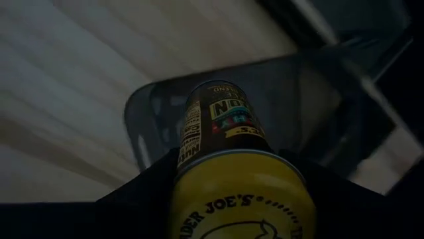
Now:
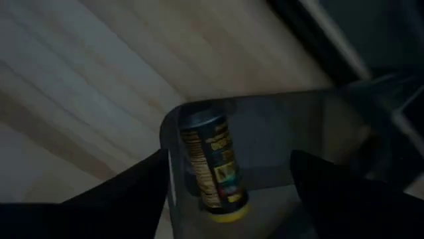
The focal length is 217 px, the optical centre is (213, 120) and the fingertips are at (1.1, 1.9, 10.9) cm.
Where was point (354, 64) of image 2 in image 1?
[321, 29]
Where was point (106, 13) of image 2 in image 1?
out of view
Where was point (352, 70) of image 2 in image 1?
[318, 34]
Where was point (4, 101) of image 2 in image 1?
out of view
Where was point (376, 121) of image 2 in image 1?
[345, 84]
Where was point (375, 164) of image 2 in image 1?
[349, 130]
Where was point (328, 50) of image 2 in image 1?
[292, 13]
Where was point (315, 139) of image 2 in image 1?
[290, 109]
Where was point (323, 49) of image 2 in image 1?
[287, 12]
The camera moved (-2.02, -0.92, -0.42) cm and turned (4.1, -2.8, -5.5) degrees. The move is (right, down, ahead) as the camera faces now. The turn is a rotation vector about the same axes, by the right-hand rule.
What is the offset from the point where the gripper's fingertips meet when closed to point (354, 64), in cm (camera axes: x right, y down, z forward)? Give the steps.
Match in image 1: (321, 29)
Lens distortion: small
Corrected for the turn = (321, 29) rotated by (-4.1, 2.8, 5.5) degrees = (339, 56)
Parallax in x = 339 - 354 = -15 px
Pixels from centre = 339 - 213 = 126 px
Depth = (focal length * move right - pixels from centre * move ahead) / parallax = (217 * (-2.02) - 126 * (-0.42)) / (-15) = (-438.34 - (-52.92)) / (-15) = -385.42 / (-15) = 25.7 cm
Right of the camera ~ 17.0 cm
Down from the camera ~ -6.7 cm
Offset = (right, down, depth) - fingertips = (17.0, -6.7, 25.7) - (1.1, 1.9, 10.9) = (15.9, -8.6, 14.8) cm
Between the fingers? no
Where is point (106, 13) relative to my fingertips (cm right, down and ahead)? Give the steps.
Match in image 1: out of view, so can't triangulate
Estimated depth ~ 20.8 cm
Right of the camera ~ -10.4 cm
Down from the camera ~ -10.4 cm
Offset = (right, down, depth) - fingertips = (-10.4, -10.4, 20.8) - (1.1, 1.9, 10.9) = (-11.5, -12.3, 9.9) cm
Between the fingers? no
